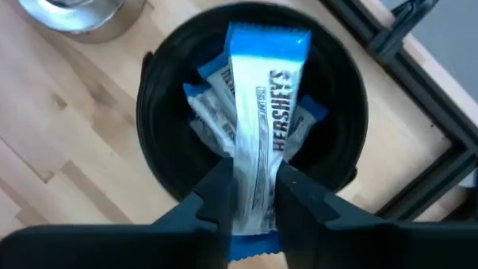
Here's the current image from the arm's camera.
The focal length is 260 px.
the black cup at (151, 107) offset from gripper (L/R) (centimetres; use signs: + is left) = 7
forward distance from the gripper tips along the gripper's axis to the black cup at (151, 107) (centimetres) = 8
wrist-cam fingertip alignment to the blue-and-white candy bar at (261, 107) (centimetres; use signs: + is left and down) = [0, -3]
